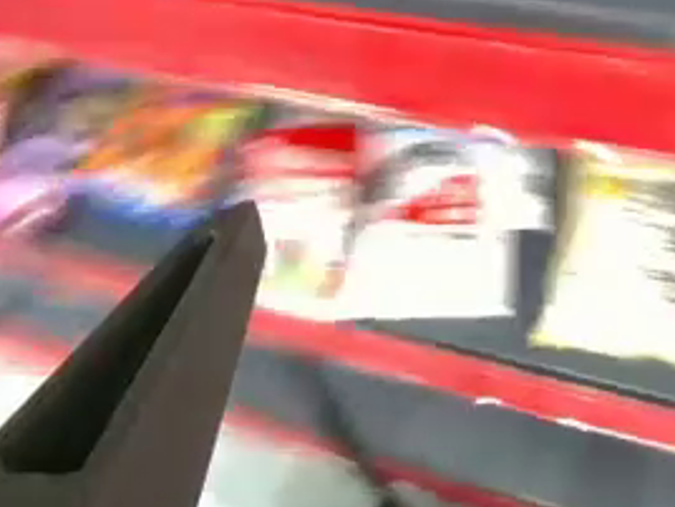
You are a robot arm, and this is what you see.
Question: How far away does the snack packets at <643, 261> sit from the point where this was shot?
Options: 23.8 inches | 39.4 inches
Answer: 23.8 inches

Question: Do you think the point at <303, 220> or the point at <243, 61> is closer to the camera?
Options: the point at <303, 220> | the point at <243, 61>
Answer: the point at <243, 61>

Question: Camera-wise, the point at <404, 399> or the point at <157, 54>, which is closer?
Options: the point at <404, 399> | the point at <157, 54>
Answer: the point at <157, 54>

